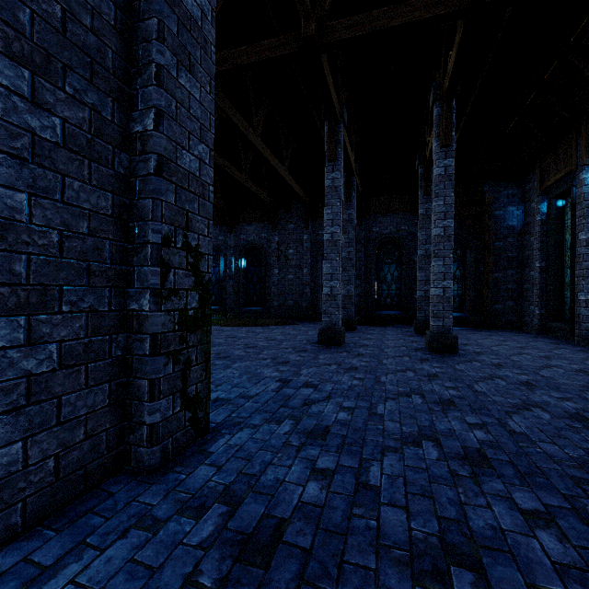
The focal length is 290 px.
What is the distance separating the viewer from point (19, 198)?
1765mm

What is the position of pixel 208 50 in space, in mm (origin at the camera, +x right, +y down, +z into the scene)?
(-894, -2539, 3061)

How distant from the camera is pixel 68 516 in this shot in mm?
1960

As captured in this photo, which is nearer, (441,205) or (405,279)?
(441,205)

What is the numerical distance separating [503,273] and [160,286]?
1610 cm

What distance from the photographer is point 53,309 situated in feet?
6.40

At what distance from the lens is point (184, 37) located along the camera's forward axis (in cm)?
271

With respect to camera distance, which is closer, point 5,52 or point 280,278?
point 5,52

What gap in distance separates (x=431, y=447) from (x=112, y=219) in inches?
140

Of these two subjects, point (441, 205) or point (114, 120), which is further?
point (441, 205)

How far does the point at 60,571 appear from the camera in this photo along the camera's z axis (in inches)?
62.1

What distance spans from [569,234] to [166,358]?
47.5ft

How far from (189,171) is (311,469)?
2.91 meters

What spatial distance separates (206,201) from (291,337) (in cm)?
786

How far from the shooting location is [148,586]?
59.1 inches

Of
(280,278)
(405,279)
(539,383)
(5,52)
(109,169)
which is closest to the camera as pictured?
(5,52)

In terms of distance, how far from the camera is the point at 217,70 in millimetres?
6758

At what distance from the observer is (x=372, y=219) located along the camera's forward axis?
52.4 feet

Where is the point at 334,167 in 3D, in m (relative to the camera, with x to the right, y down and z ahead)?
(1.20, -3.83, 8.84)

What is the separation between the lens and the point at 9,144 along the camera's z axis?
5.63ft

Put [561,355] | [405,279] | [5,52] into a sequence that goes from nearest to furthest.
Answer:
[5,52]
[561,355]
[405,279]

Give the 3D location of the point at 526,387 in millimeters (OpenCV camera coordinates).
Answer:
(3878, 1559, 4914)

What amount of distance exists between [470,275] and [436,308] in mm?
8064
